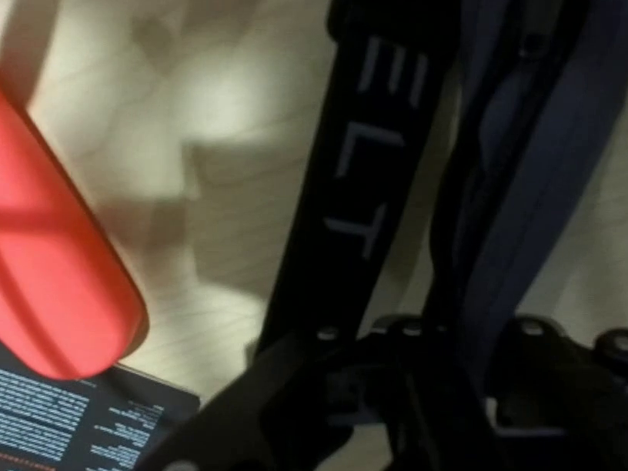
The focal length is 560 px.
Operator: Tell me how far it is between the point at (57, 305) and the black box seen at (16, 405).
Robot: Approximately 50 mm.
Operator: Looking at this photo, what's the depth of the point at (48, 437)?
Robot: Approximately 194 mm.
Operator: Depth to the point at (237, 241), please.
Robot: Approximately 172 mm.
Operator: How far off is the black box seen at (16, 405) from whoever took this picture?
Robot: Approximately 188 mm.
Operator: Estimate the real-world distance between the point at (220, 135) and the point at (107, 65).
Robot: Approximately 33 mm.
